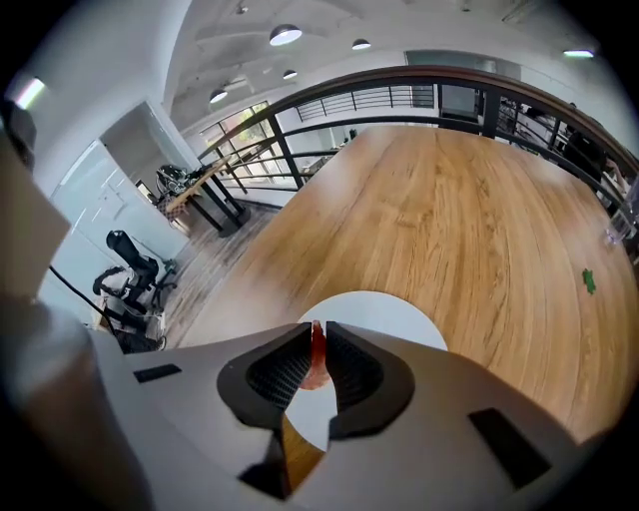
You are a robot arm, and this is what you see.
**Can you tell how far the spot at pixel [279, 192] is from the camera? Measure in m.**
1.663 m

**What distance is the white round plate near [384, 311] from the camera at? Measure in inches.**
4.9 in

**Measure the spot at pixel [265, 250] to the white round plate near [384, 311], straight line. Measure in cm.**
19.2 cm

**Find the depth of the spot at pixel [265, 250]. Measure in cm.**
23.4 cm

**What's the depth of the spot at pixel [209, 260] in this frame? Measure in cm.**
154.1 cm

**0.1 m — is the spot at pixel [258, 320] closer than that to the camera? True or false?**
false

